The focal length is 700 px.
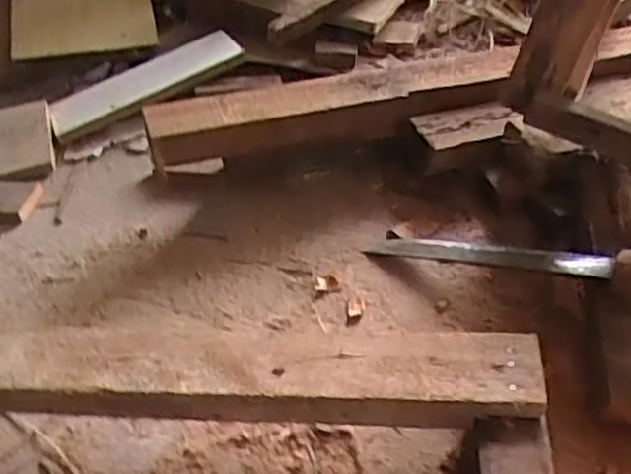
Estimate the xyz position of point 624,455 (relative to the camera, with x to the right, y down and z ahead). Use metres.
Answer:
(0.234, 0.165, 0.531)

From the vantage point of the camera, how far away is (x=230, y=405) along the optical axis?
504 mm

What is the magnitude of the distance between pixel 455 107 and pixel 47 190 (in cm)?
47.8

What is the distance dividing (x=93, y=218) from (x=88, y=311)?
14.2cm

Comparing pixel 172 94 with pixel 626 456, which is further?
pixel 172 94

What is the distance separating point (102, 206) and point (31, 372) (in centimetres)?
30.3

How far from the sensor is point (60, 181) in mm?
843

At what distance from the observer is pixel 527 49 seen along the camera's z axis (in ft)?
2.173

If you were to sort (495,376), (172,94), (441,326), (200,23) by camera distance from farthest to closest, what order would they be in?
(200,23) → (172,94) → (441,326) → (495,376)

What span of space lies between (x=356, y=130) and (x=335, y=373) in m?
0.333

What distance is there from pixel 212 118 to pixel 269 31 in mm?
271

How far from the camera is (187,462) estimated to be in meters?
0.553

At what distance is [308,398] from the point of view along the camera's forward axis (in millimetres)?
489

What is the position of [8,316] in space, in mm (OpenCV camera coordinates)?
(-303, 78, 691)

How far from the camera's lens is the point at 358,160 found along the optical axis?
30.28 inches

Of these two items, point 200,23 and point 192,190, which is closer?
point 192,190

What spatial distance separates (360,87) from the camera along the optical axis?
0.765m

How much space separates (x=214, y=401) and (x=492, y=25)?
2.404 ft

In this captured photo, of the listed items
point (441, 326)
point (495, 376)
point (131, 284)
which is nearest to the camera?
point (495, 376)

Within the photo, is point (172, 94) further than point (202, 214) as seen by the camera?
Yes

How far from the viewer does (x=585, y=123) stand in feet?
2.154

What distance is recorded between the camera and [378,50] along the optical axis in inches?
39.41

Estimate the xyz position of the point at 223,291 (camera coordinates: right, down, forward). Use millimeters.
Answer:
(-90, 54, 689)
